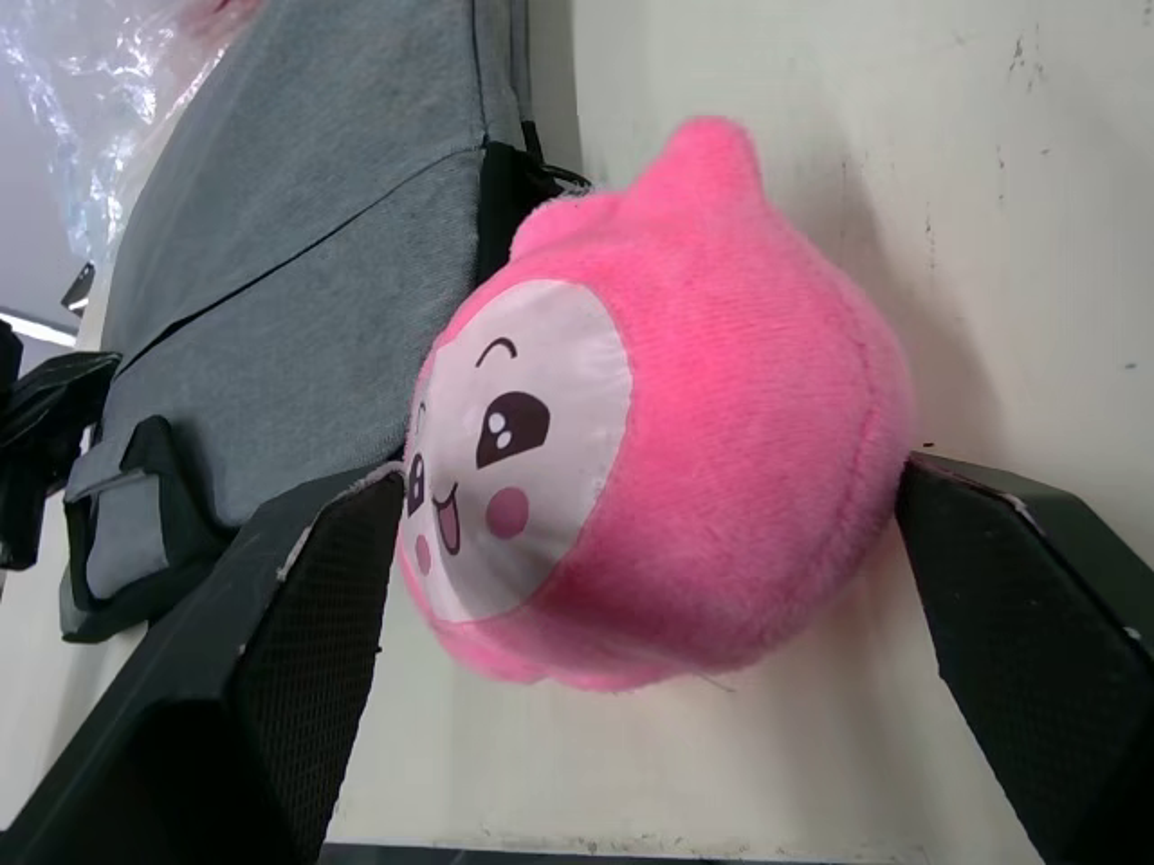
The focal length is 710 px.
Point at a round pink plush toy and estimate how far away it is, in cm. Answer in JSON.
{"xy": [655, 455], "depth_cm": 8.3}
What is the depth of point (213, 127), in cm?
29.3
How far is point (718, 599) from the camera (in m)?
0.08
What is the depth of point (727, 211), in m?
0.10
